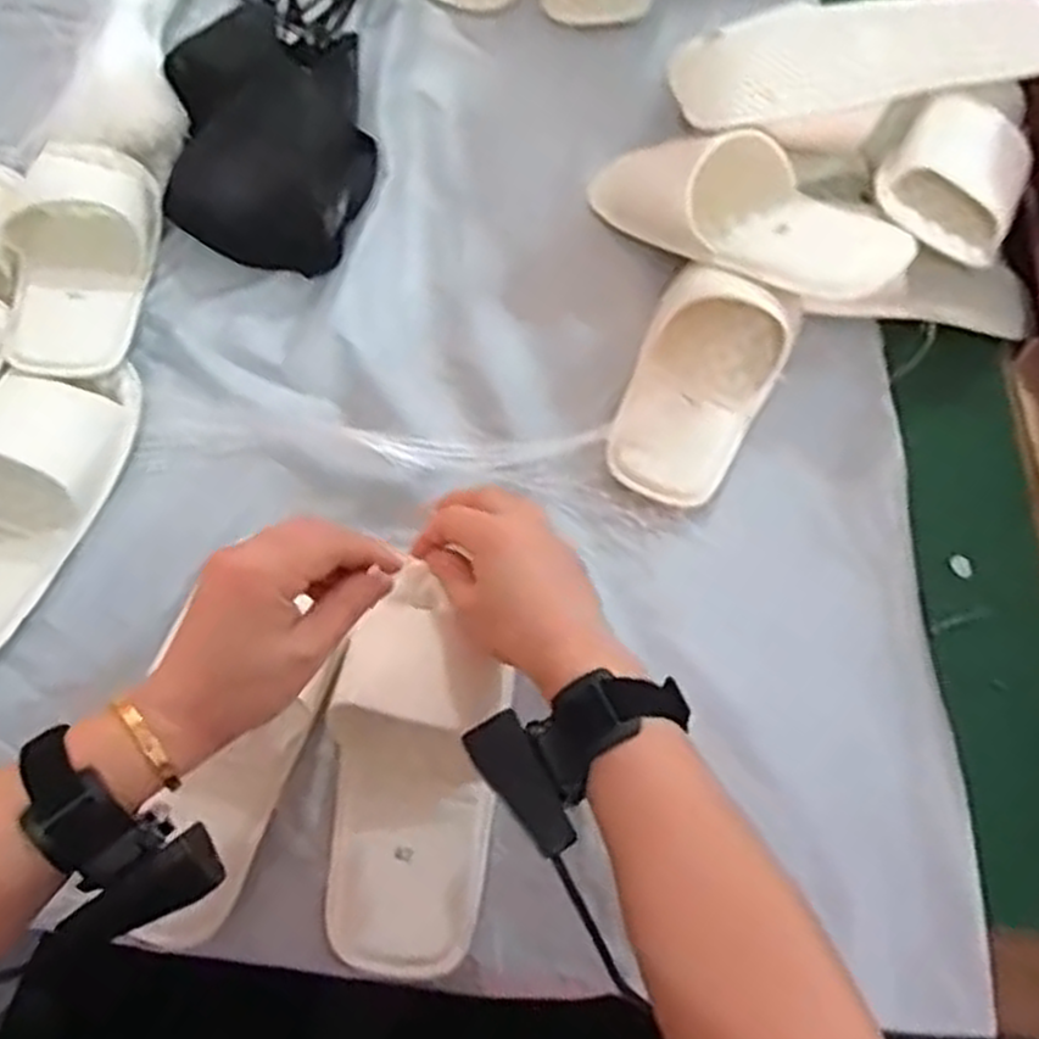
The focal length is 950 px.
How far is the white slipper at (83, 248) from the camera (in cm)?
68.2
